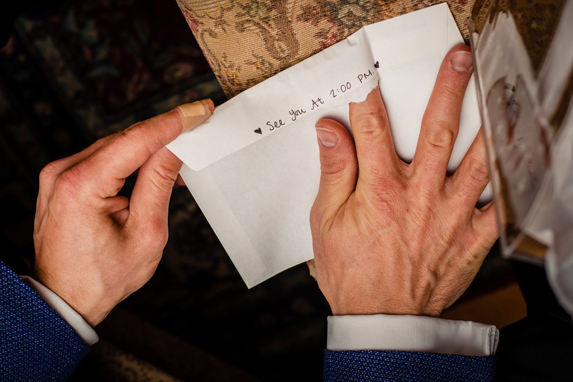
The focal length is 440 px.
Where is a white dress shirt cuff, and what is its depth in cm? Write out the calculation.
Position in the image: (410, 335)
Edges: (328, 330), (498, 338)
Apparent size = √((498 − 328)² + (338 − 330)²) = 170 px
True size ≈ 11.0 cm
Distance = focal length × true size ÷ apparent size = 440 × 11.0 ÷ 170 = 28.5 cm
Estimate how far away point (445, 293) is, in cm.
32.0
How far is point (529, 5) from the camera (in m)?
0.21
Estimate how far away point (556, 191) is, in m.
0.16
